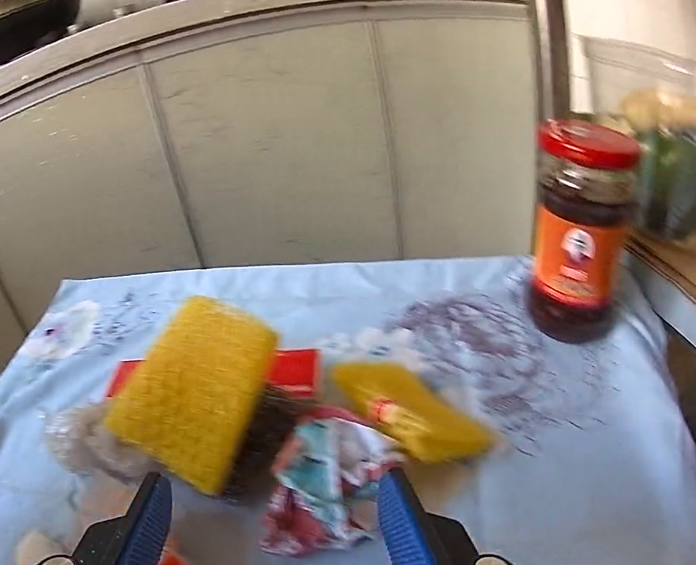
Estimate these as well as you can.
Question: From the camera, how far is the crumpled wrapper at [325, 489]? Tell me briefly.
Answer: About 17.4cm from the camera.

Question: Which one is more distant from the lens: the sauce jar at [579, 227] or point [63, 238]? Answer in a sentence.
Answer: Point [63, 238] is more distant.

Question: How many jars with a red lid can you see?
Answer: There is one jar with a red lid.

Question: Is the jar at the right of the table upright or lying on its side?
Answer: upright

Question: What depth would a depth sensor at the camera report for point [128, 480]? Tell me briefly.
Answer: Roughly 18.3cm.

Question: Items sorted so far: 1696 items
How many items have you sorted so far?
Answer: 1696 items

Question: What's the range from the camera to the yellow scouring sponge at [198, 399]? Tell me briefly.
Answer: Somewhere near 18.6cm.

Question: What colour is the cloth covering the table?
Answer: The cloth is light blue.

